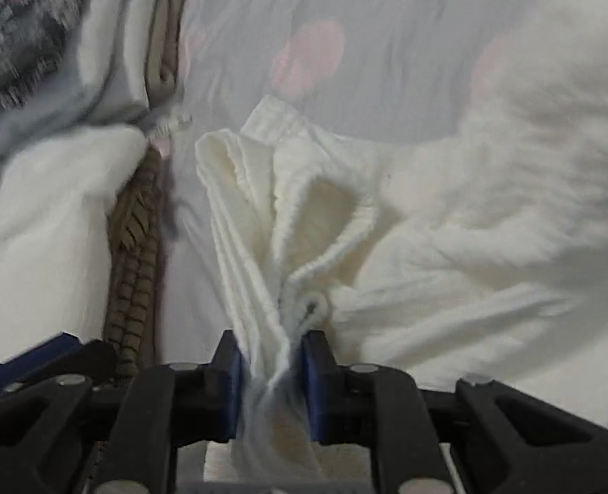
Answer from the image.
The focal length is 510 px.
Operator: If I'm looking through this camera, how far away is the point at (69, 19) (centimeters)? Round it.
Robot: 41 centimeters
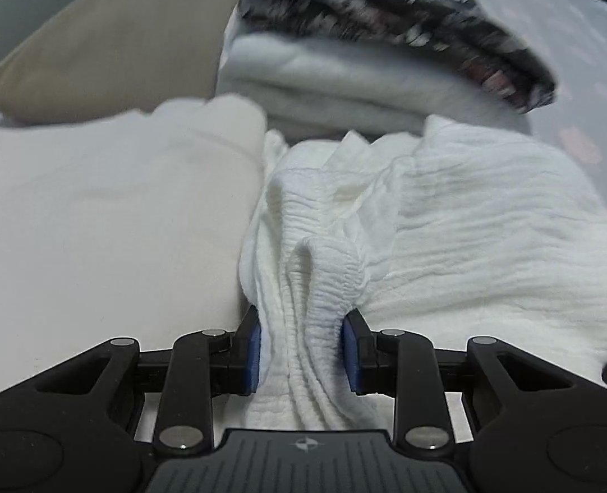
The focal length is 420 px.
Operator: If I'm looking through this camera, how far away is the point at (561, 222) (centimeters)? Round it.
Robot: 15 centimeters
